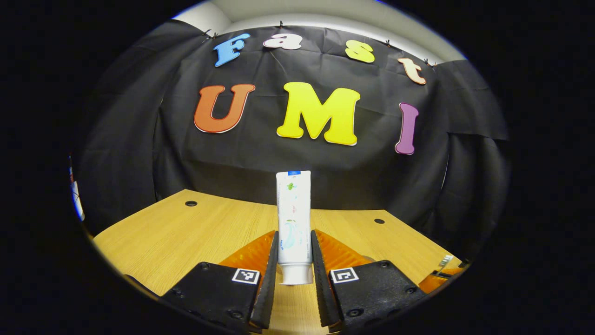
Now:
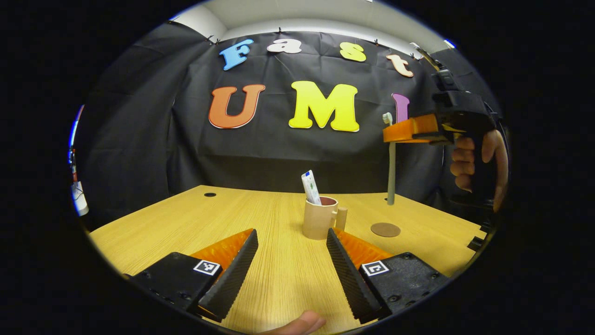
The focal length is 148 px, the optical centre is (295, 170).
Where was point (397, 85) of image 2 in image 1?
[407, 93]
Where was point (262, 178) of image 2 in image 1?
[245, 189]
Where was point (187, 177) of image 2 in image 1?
[173, 181]
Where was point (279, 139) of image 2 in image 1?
[265, 148]
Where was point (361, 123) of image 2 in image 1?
[360, 135]
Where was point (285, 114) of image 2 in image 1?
[274, 120]
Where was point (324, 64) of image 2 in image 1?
[325, 63]
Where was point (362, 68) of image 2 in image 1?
[369, 70]
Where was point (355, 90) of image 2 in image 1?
[357, 96]
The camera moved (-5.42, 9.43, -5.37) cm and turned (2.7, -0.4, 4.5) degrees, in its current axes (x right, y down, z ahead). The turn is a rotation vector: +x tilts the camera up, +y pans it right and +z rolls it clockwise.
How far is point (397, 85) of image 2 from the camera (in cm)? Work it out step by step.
Same point in image 1: (407, 93)
Lens distortion: too large to triangulate
Estimated depth ~ 64.2 cm
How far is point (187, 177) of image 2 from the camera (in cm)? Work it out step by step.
Same point in image 1: (173, 181)
Lens distortion: too large to triangulate
Estimated depth ~ 60.4 cm
